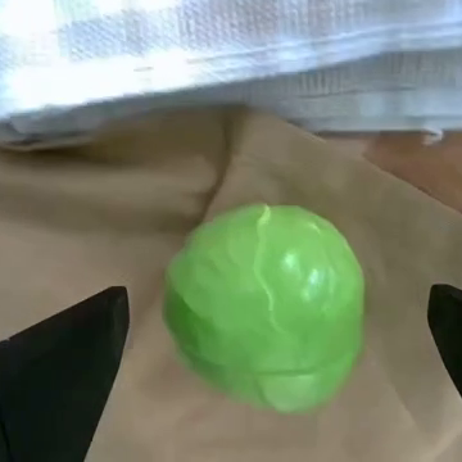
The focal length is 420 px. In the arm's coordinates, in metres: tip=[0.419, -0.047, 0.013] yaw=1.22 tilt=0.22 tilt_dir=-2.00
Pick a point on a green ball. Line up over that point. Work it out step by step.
Green ball: pixel (266, 289)
Spot straight below the gripper: (283, 301)
Gap right in the picture ≈ -0.002 m
Gap up in the picture ≈ 0.013 m
Picture right, in the arm's axes = (cos(yaw), sin(yaw)) = (cos(1.22), sin(1.22)) = (0.344, 0.939)
Picture up, in the arm's axes = (-sin(yaw), cos(yaw)) = (-0.939, 0.344)
Move = gap right * picture right + gap up * picture up = -0.002 * (0.344, 0.939) + 0.013 * (-0.939, 0.344) = (-0.013, 0.003) m
Goal = tip + move = (0.419, -0.047) + (-0.013, 0.003) = (0.406, -0.044) m
Distance to move = sqrt((-0.013)^2 + 0.003^2) = 0.013 m
Lined up before moving (within 0.02 m)? 0.013 < 0.02, so yes
